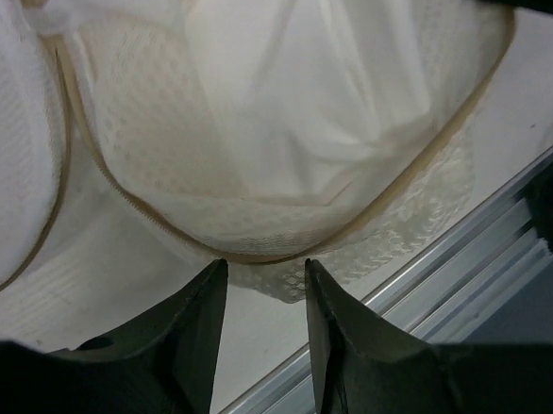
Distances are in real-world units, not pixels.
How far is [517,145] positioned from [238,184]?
0.23 meters

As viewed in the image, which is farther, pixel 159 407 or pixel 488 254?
pixel 488 254

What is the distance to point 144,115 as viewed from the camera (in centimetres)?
16.0

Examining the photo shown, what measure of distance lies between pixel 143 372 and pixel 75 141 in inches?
5.44

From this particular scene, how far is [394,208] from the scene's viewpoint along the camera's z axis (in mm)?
200

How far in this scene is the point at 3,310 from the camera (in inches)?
7.39

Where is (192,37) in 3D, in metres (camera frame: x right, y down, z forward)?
(-0.036, -0.072, 0.156)

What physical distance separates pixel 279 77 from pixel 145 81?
59 millimetres

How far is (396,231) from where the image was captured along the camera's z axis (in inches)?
8.08

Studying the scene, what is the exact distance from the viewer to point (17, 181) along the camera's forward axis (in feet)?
0.54

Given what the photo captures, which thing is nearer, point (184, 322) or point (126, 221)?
point (184, 322)

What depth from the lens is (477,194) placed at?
10.73 inches

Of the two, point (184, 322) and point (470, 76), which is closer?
point (184, 322)

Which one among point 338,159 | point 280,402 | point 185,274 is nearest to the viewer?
point 338,159

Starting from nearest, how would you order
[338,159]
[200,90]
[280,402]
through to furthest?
[200,90], [338,159], [280,402]

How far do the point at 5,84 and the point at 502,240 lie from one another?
0.33 metres

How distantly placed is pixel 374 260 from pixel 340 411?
0.496 ft

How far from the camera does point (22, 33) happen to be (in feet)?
0.48

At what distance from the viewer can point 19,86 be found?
0.500ft

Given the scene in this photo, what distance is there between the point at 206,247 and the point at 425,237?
0.412ft

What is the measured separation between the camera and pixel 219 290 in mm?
124

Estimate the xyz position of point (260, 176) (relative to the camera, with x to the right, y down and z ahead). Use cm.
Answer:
(-0.7, -1.5, 17.8)

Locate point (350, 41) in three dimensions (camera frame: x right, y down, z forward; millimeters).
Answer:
(35, -78, 170)
